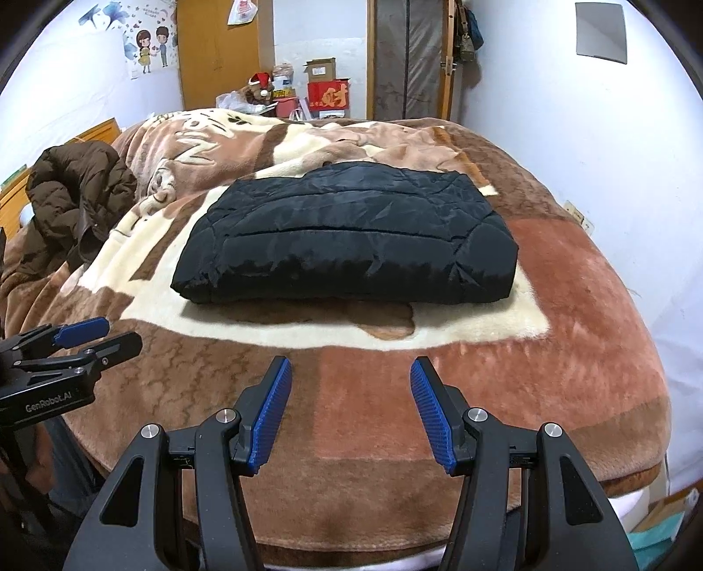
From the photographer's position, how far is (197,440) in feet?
0.20

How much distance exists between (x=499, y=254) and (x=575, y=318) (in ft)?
0.54

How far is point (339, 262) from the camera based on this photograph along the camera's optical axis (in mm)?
310

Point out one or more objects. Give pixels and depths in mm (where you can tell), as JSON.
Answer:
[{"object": "brown padded coat", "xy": [76, 193]}, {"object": "plush blanket", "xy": [548, 351], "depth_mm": 278}, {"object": "black quilted jacket", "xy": [346, 237], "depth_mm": 315}, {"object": "wall", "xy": [615, 153]}]

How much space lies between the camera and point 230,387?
11.04 inches

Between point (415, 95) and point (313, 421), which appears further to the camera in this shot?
point (415, 95)

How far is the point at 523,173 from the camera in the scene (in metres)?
0.60

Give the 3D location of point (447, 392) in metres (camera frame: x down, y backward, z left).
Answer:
(0.036, -0.090, -0.036)

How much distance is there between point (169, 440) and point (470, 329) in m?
0.35

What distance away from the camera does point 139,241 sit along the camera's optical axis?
502 millimetres

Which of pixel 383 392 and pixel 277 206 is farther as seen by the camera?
pixel 277 206

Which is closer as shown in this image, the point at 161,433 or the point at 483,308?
the point at 161,433

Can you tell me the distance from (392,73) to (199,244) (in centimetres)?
301.8

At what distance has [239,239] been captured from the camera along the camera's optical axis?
13.08 inches

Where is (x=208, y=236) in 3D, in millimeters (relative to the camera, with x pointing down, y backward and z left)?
(-89, -360, 213)

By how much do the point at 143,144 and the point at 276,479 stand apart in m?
1.05

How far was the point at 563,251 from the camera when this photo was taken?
14.46 inches

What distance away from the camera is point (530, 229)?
0.41 metres
